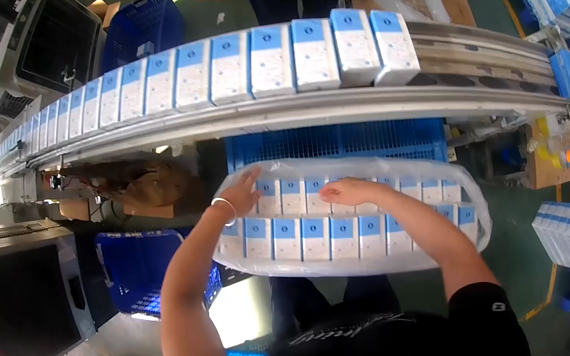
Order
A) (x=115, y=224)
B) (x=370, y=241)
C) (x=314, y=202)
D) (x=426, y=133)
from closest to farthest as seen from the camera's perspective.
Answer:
(x=370, y=241) → (x=314, y=202) → (x=426, y=133) → (x=115, y=224)

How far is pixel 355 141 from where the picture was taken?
2.620 ft

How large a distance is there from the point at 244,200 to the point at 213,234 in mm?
116

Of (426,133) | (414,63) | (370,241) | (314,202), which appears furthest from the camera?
(426,133)

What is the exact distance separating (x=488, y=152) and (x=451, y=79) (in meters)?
1.16

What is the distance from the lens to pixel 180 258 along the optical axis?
387 mm

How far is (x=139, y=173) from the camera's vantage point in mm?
794

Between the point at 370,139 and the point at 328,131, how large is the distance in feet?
0.48

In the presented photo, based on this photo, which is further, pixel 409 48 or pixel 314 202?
pixel 314 202

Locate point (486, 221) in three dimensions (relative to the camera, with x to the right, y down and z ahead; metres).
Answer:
(0.497, 0.118, 0.453)

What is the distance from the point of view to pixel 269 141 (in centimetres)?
82.5

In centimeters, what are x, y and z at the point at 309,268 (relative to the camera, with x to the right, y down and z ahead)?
(5.0, 19.7, 50.8)

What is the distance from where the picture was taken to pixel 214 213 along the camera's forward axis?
47.8 cm

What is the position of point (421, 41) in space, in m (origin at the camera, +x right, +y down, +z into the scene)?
(0.284, -0.291, 0.404)

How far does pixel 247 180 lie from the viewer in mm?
584

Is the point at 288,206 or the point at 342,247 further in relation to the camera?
the point at 288,206

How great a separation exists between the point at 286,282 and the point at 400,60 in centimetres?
71.7

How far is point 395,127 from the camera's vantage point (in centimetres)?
77.8

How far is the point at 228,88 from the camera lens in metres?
0.36

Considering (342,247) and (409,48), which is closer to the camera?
(409,48)

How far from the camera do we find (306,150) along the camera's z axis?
32.58 inches

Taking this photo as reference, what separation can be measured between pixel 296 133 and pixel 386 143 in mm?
315

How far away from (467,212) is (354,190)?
33.0cm
